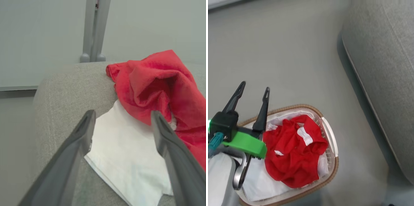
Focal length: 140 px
i need the depth for the surface at (65,37)
a: 110.3 cm b: 52.1 cm
Answer:
b: 52.1 cm
How far is the surface at (197,58) located from the red garment at pixel (163,86)?
a: 83.7 cm b: 132.5 cm
Answer:
a: 83.7 cm
Camera distance of the red garment at pixel (163,86)?
a: 3.2 cm b: 9.0 cm c: 15.0 cm d: 5.4 cm
Answer:
c: 15.0 cm
